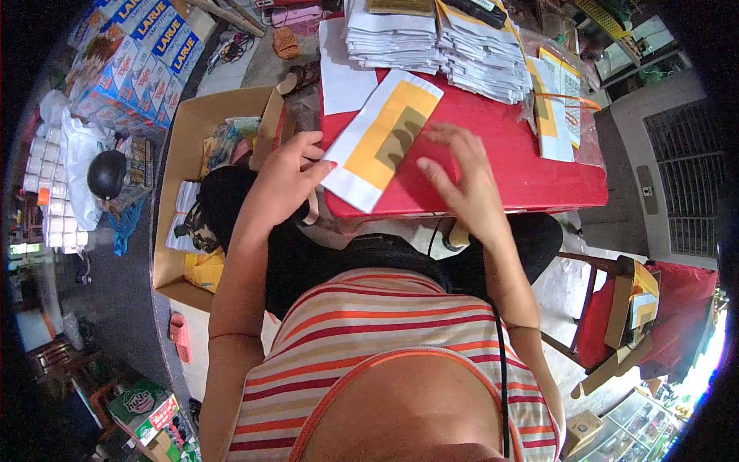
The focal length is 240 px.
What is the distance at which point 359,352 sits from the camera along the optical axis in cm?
17.6

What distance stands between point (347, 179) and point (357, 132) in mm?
72

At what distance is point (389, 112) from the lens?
316 mm

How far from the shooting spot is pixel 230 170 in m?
0.782

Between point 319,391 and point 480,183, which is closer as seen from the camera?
point 319,391

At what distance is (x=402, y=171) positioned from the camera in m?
0.327

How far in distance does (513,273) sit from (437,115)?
0.843ft

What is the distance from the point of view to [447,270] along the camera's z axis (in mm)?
480

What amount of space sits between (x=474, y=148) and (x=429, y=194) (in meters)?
0.104

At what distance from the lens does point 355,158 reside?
0.305m

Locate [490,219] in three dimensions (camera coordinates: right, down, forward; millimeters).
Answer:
(130, -21, 237)

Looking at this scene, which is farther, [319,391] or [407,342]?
[407,342]

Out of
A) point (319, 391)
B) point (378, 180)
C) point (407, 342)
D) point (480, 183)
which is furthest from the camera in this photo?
point (378, 180)

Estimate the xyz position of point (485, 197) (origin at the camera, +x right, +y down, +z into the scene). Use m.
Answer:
(0.122, -0.044, 0.233)

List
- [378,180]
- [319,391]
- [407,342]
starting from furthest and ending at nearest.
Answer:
1. [378,180]
2. [407,342]
3. [319,391]

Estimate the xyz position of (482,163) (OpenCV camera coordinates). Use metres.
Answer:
(0.121, -0.083, 0.233)

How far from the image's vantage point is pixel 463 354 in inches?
7.15

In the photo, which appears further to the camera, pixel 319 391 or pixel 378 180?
pixel 378 180

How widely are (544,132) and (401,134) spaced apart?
0.278 metres

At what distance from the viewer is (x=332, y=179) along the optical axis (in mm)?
295

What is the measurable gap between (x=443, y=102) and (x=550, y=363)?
1308 mm

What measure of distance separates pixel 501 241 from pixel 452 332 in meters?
0.119

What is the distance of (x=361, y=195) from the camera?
1.010 feet
